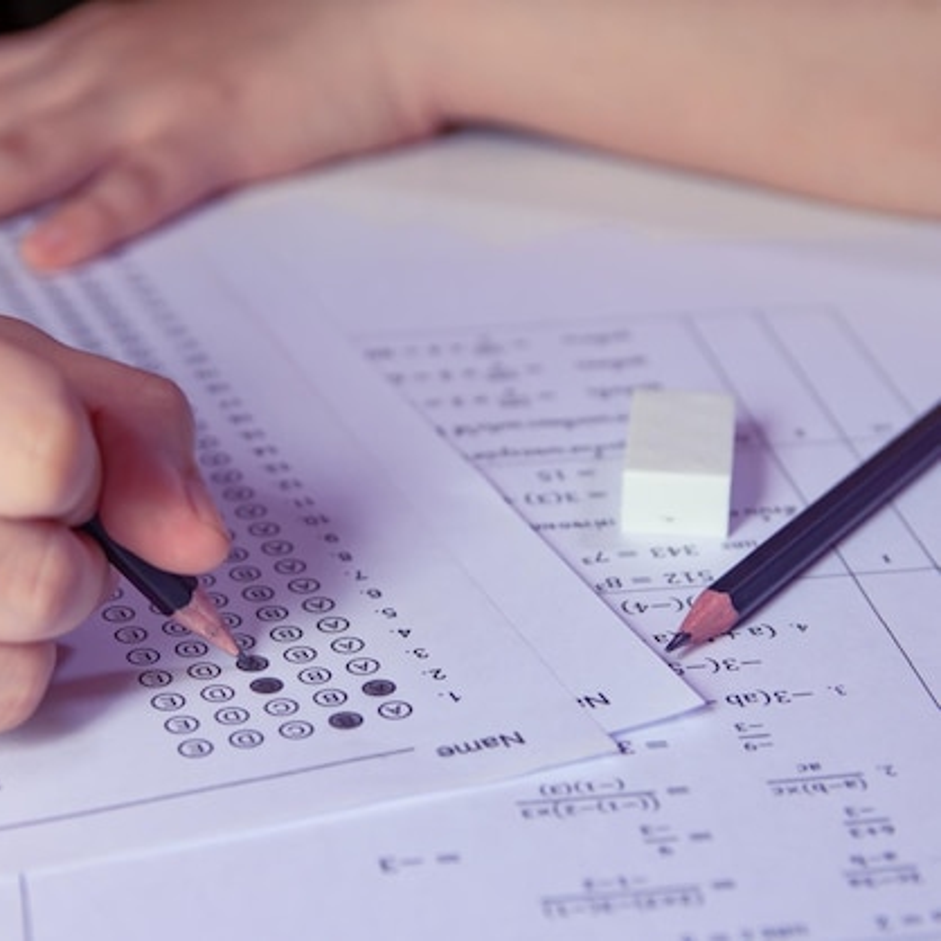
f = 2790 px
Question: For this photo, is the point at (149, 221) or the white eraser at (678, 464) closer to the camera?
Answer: white eraser at (678, 464)

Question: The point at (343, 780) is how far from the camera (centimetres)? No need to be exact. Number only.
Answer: 33

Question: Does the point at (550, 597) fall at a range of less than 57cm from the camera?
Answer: yes

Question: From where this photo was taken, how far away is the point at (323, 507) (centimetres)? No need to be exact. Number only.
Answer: 39

